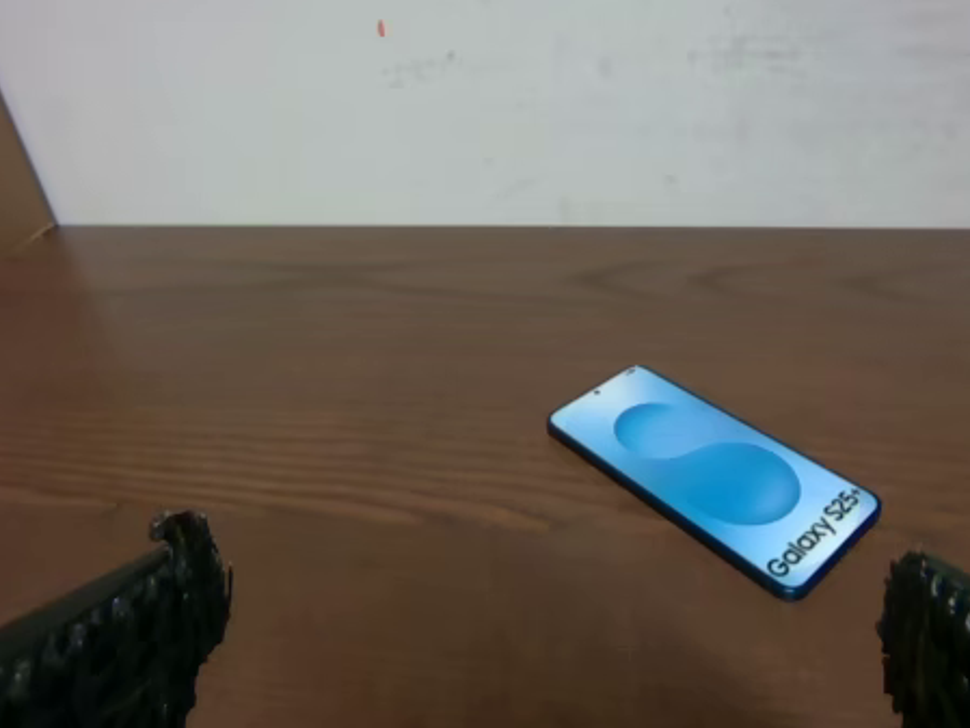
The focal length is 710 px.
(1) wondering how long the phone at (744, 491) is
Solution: 6.1 in
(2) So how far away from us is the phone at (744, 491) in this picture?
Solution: 13.0 in
